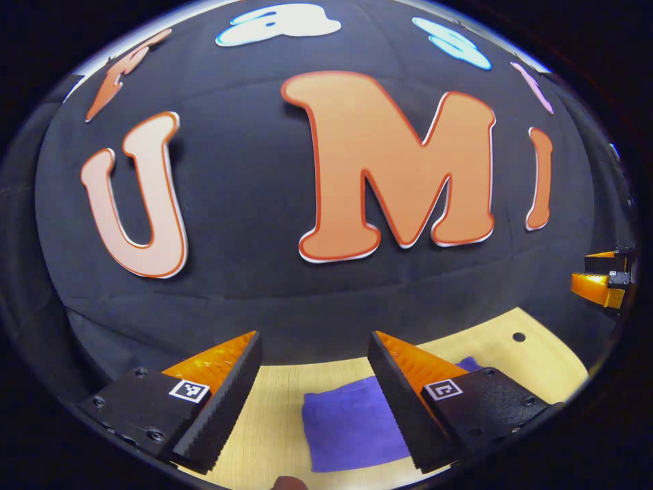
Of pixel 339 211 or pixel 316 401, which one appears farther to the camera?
pixel 316 401

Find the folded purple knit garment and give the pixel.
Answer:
(346, 425)

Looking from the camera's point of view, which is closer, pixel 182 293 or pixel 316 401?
pixel 182 293

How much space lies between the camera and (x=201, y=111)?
8.37 inches

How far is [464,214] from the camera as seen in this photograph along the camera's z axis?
0.314 metres

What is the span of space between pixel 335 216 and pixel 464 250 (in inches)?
10.38

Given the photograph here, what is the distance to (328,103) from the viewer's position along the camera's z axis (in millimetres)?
228

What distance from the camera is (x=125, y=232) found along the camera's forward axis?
275mm

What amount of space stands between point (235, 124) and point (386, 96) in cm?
21.2

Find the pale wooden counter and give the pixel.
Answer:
(271, 416)

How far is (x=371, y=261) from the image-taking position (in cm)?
34.5

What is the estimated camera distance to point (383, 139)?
0.255 m

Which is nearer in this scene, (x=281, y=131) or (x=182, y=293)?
(x=281, y=131)

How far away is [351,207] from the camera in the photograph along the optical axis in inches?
11.57

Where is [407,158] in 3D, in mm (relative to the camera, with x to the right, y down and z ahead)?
(115, -138, 269)

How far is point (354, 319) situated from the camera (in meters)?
0.408

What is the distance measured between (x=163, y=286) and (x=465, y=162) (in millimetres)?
595

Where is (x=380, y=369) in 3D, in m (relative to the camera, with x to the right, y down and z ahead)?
(0.034, 0.084, 0.108)

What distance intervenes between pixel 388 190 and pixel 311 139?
130 millimetres
